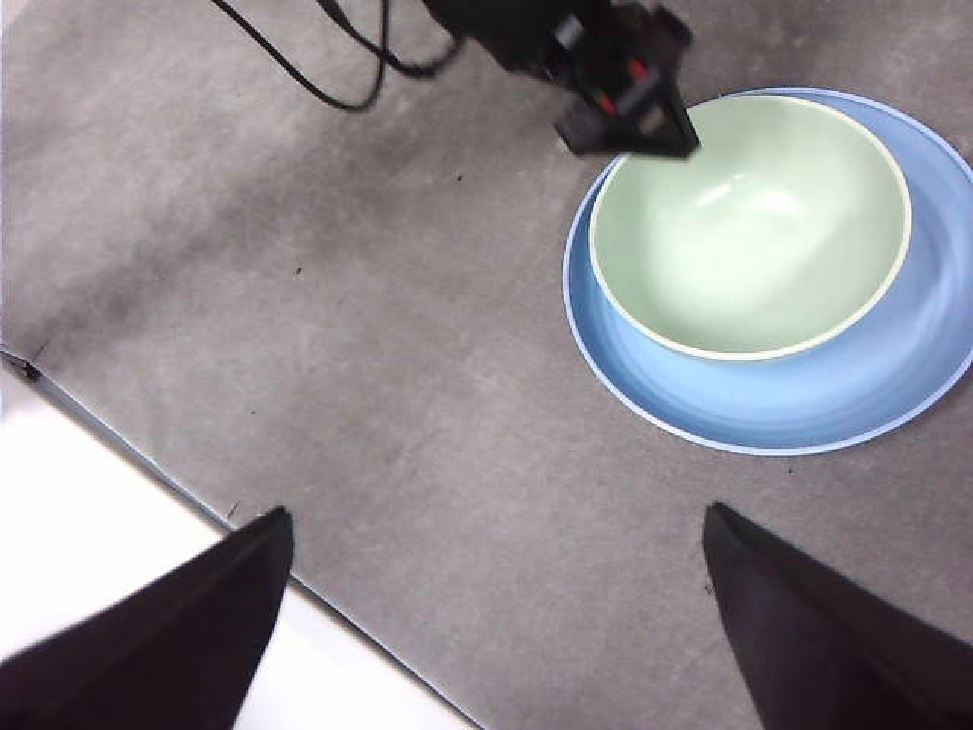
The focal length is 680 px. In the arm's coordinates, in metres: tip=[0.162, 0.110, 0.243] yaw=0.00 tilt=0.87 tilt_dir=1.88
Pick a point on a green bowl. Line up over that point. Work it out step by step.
Green bowl: pixel (748, 250)
Spot straight below the gripper: (661, 628)
Error right in the image ~ 0.064 m
Error up in the image ~ 0.189 m
Image right, in the arm's axes = (cos(yaw), sin(yaw)) = (cos(0.00), sin(0.00)) = (1.000, 0.000)
Image up, in the arm's axes = (-sin(yaw), cos(yaw)) = (0.000, 1.000)
Move = error right * image right + error up * image up = 0.064 * (1.000, 0.000) + 0.189 * (0.000, 1.000) = (0.064, 0.189) m
Goal = tip + move = (0.162, 0.110) + (0.064, 0.189) = (0.226, 0.299) m
Length of the move = sqrt(0.064**2 + 0.189**2) = 0.200 m
Lined up already (within 0.02 m)? 0.200 >= 0.02, so no
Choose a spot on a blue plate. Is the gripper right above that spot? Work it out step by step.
Blue plate: pixel (832, 396)
Spot straight below the gripper: (661, 628)
Error right in the image ~ 0.090 m
Error up in the image ~ 0.102 m
Image right, in the arm's axes = (cos(yaw), sin(yaw)) = (cos(0.00), sin(0.00)) = (1.000, 0.000)
Image up, in the arm's axes = (-sin(yaw), cos(yaw)) = (0.000, 1.000)
Move = error right * image right + error up * image up = 0.090 * (1.000, 0.000) + 0.102 * (0.000, 1.000) = (0.090, 0.102) m
Goal = tip + move = (0.162, 0.110) + (0.090, 0.102) = (0.252, 0.212) m
Length of the move = sqrt(0.090**2 + 0.102**2) = 0.136 m
Lined up (within 0.02 m)? 0.136 >= 0.02, so no
